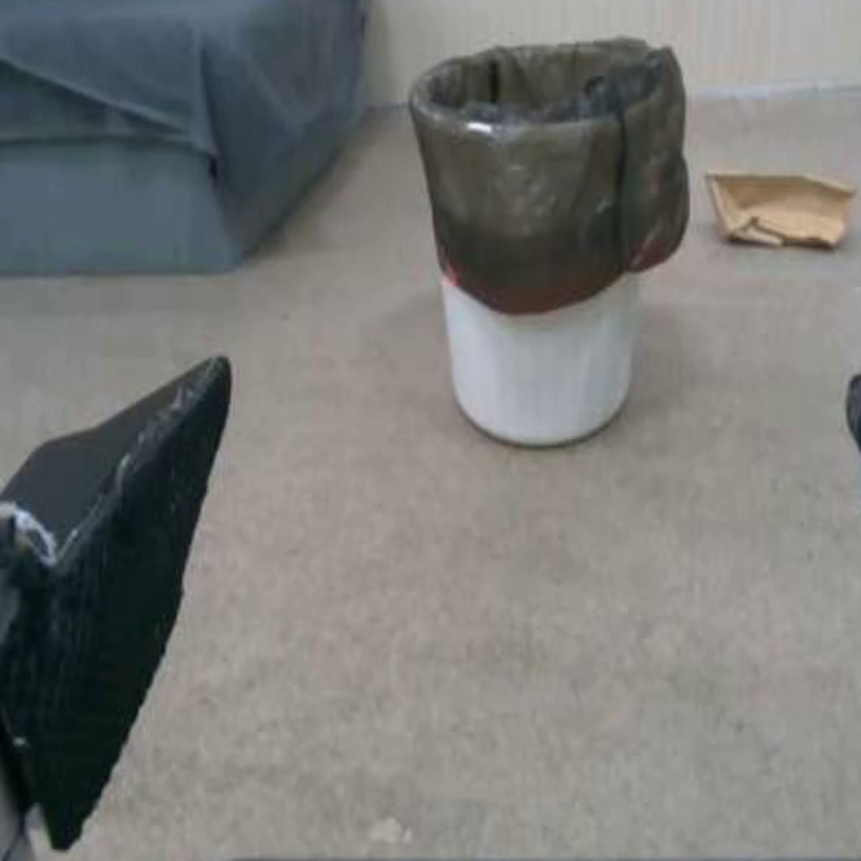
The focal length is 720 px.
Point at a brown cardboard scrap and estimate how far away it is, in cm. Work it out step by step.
Location: (778, 208)
Edge pixels: (714, 207), (850, 212)
Size in the image = √((850 - 714)² + (212 - 207)²) = 136 px
Real size ≈ 18.0 cm
Distance = focal length · real size / size in the image = 720 · 18.0 / 136 = 95.3 cm
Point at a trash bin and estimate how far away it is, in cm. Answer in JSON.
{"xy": [548, 233], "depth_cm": 60.9}
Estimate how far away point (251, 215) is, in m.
1.134
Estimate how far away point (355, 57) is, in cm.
144.6
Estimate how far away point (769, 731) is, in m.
0.483
